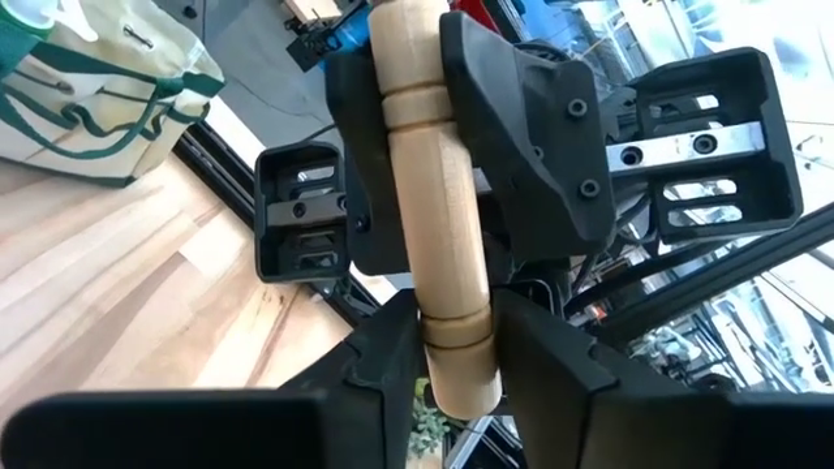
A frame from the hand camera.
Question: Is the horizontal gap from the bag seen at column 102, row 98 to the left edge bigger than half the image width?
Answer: No

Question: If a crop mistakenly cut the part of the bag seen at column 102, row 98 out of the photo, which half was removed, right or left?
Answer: Left

